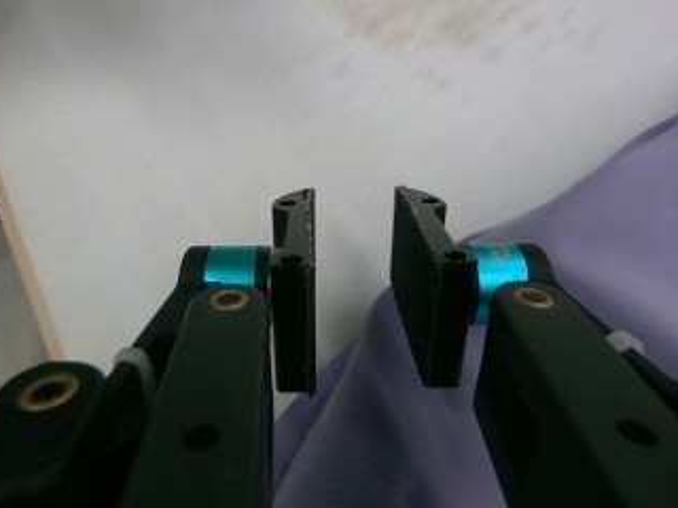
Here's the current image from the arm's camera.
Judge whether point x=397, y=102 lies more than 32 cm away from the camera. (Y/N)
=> N
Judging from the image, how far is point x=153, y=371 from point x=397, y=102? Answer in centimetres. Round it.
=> 12 cm
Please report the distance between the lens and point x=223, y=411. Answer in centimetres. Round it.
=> 5 cm
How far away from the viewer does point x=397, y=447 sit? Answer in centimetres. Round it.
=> 10 cm
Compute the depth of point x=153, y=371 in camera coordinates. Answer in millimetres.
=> 70 mm
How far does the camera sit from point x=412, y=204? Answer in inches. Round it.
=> 4 in
